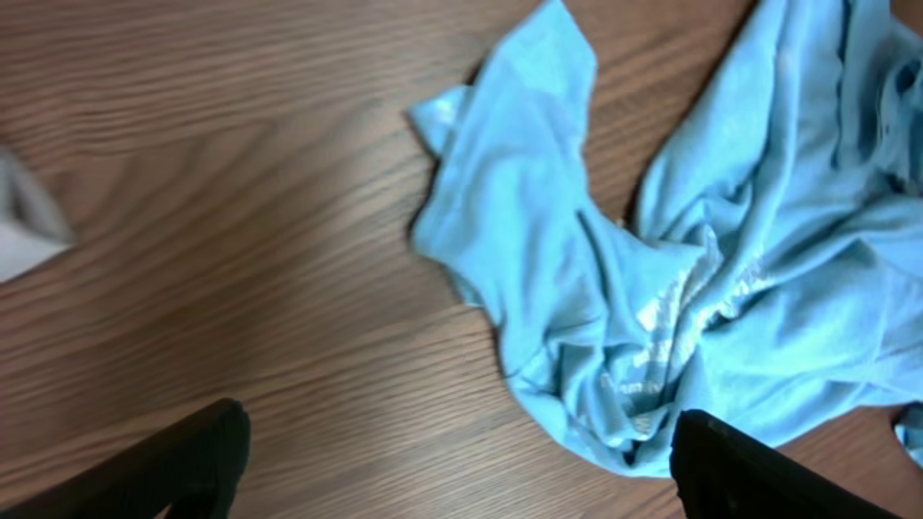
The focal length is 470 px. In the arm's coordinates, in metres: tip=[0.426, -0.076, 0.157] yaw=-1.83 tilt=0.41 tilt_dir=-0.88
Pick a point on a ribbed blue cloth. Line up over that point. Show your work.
Ribbed blue cloth: at (736, 310)
Spot straight below the gripper: (388, 284)
Error right in the image ~ 0.219 m
Error up in the image ~ -0.024 m
Image right, in the arm's axes = (cos(yaw), sin(yaw)) = (cos(-1.83), sin(-1.83)) = (-0.256, -0.967)
Image up, in the arm's axes = (-sin(yaw), cos(yaw)) = (0.967, -0.256)
Move = error right * image right + error up * image up = 0.219 * (-0.256, -0.967) + (-0.024) * (0.967, -0.256) = (-0.079, -0.206) m
Goal = tip + move = (0.426, -0.076) + (-0.079, -0.206) = (0.347, -0.282) m
Length of the move = sqrt((-0.079)**2 + (-0.206)**2) = 0.221 m
Lined up already (within 0.02 m)? 0.221 >= 0.02, so no
